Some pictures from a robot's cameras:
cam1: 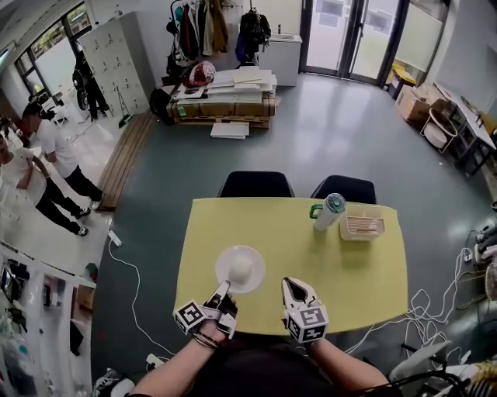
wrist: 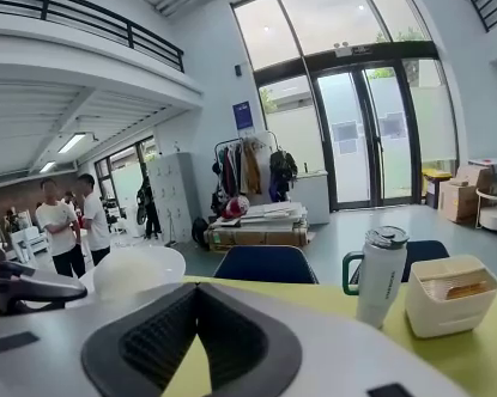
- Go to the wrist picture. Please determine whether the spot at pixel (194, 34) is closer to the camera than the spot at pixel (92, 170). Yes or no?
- yes
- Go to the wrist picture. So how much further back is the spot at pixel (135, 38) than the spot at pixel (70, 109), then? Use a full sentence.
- Relative to the spot at pixel (70, 109), the spot at pixel (135, 38) is further back by 0.27 m.
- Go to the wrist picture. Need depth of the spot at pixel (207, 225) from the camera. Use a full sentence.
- The camera depth at the spot at pixel (207, 225) is 2.63 m.
